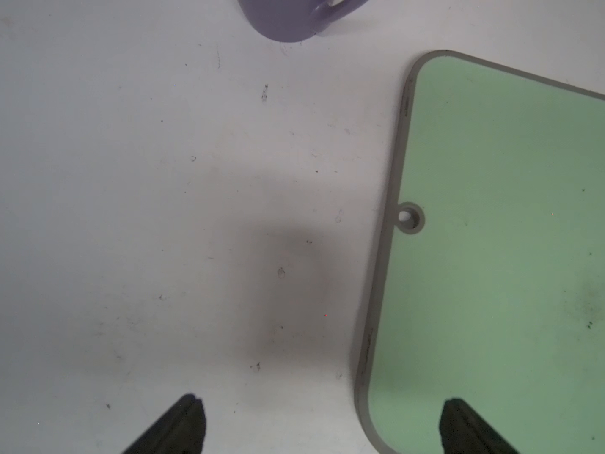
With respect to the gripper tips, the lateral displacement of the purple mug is 2.5 centimeters left.
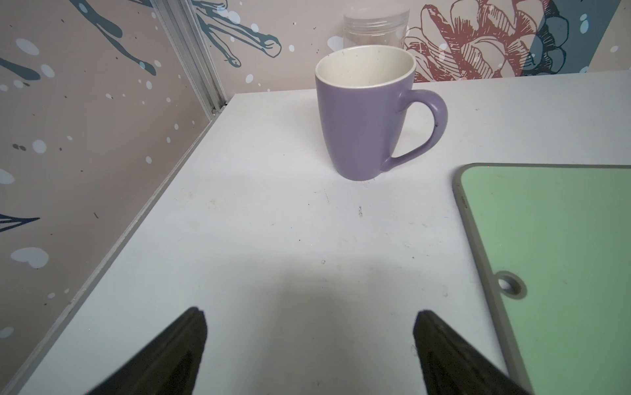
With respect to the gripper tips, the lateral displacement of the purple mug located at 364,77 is 5.2 centimeters right.
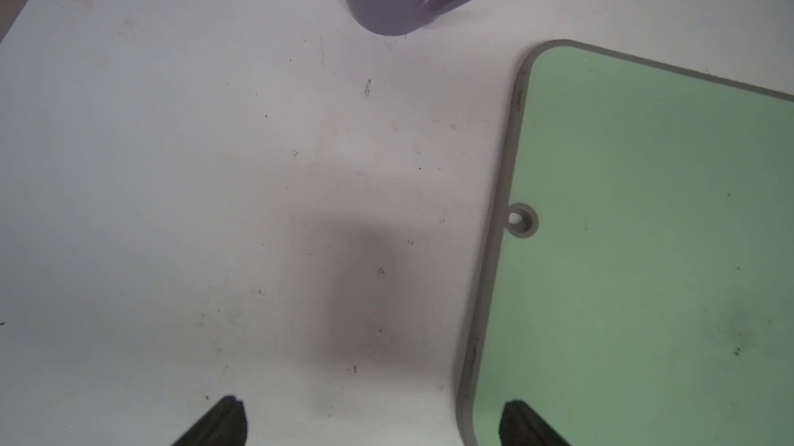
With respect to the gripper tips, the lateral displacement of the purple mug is 1.0 centimeters right.
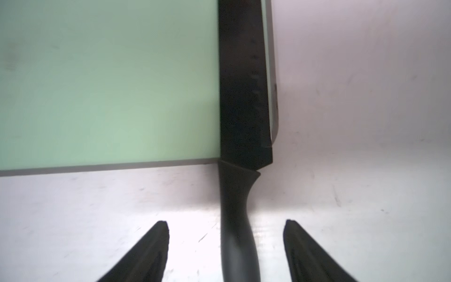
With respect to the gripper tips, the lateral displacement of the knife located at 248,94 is 1.9 centimeters right.
